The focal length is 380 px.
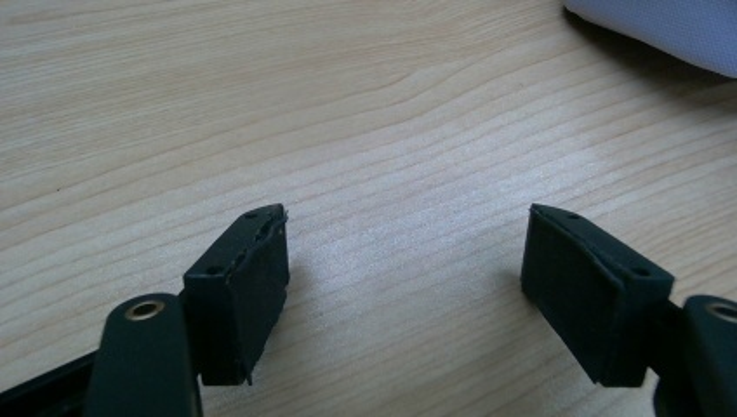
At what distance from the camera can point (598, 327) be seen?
0.068 m

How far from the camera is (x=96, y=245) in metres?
0.111

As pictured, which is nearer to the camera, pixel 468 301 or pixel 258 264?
pixel 258 264

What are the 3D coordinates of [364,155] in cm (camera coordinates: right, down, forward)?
(-0.2, -1.8, 12.8)

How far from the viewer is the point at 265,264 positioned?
7.8 centimetres

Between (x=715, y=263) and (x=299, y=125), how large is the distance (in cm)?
13.5

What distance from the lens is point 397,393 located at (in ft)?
0.301

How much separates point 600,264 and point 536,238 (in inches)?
0.76

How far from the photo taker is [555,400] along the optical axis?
0.091 meters

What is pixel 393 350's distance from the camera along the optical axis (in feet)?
0.318

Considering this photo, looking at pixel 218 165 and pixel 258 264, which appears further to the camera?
pixel 218 165

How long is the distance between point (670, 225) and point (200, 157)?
5.97 inches

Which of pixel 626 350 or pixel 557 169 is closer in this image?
pixel 626 350

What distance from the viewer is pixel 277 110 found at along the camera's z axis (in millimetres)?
138

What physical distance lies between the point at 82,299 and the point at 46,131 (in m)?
0.070

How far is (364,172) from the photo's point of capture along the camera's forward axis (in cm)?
12.4

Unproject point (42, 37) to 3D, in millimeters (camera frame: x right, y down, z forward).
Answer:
(-138, -73, 159)

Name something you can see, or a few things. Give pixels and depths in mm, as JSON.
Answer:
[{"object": "case", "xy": [670, 30], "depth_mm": 128}]
